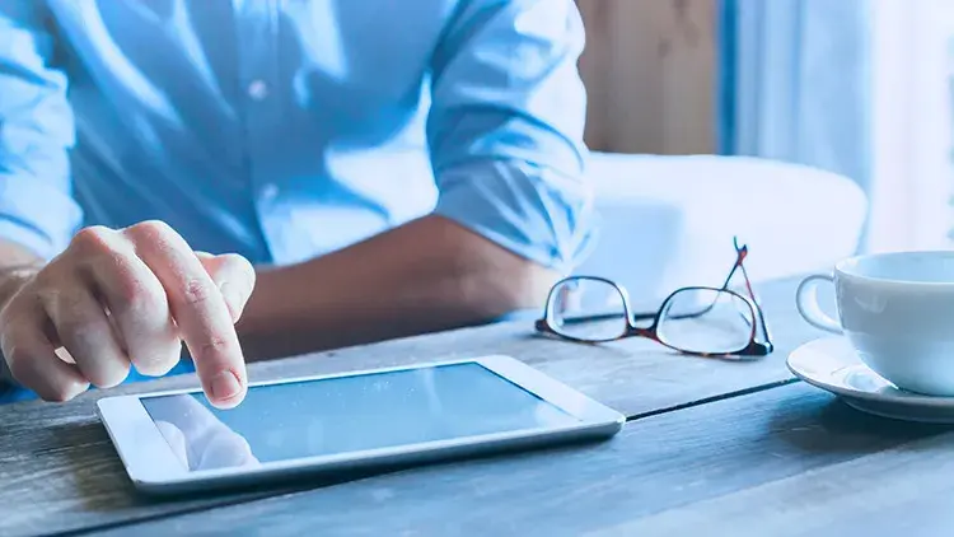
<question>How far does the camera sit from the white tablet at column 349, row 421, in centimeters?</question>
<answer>Estimated at 78.0 centimeters.</answer>
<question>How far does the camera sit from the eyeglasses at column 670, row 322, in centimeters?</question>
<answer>Estimated at 99.6 centimeters.</answer>
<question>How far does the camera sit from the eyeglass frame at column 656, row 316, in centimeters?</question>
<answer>Estimated at 95.4 centimeters.</answer>
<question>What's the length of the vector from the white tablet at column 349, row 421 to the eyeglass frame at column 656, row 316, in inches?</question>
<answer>~9.3 inches</answer>
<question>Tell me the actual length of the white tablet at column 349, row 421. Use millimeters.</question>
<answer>223 millimeters or so.</answer>
